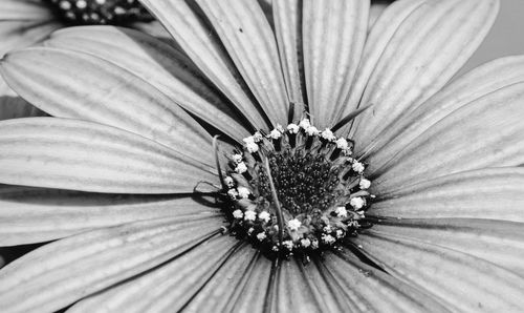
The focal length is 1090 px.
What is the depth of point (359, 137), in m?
0.107
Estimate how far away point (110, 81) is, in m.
0.096
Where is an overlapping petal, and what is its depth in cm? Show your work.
Position in the image: (156, 70)
Opposite edges: (66, 28), (248, 133)
Size in the image = √((248 − 66)² + (133 − 28)²) = 210 px
True size ≈ 2.0 cm
Distance = focal length × true size / size in the image = 1090 × 2.0 / 210 = 10.4 cm
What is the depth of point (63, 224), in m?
0.092
